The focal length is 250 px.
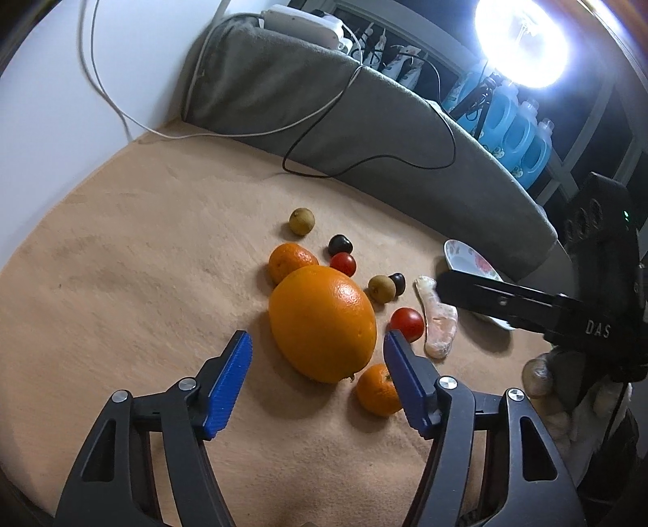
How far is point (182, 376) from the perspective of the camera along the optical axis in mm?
116

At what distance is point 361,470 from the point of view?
11.7cm

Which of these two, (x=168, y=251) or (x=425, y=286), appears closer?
(x=168, y=251)

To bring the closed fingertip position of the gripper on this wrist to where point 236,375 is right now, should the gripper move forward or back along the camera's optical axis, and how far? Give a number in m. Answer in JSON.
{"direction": "back", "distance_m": 0.038}

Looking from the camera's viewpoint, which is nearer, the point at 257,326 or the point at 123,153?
the point at 257,326

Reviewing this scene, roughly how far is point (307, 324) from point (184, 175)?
0.222 metres

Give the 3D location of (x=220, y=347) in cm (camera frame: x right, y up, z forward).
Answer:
(-6.0, -4.8, 14.0)

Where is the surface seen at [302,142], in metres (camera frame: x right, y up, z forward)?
(-0.026, 0.198, 0.352)

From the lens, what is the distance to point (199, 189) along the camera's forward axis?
9.01 inches

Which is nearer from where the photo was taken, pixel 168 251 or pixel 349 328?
pixel 349 328

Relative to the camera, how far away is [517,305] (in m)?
0.088

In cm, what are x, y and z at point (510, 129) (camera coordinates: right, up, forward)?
(55.7, 40.8, 47.7)

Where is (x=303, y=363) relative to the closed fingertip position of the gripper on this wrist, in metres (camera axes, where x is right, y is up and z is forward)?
(-0.009, -0.017, 0.002)

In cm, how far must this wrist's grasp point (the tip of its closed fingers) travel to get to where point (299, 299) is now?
2.2

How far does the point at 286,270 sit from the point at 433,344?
153 mm

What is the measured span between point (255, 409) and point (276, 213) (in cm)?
19.5

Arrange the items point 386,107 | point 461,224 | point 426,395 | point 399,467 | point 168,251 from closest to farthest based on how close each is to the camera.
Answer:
point 426,395 < point 399,467 < point 168,251 < point 386,107 < point 461,224

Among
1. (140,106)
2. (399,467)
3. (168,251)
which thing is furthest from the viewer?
(140,106)

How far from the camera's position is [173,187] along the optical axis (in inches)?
8.38

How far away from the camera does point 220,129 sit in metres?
0.333

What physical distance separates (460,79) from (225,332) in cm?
82.0

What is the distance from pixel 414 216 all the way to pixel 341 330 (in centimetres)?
36.6

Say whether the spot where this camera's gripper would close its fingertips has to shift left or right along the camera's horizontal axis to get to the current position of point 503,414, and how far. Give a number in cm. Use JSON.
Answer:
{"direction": "right", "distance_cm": 5.8}

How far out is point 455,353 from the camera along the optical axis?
0.230 metres

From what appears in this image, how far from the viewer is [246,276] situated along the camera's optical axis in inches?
7.36

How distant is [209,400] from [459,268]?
0.399 metres

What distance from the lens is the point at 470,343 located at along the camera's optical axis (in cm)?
25.5
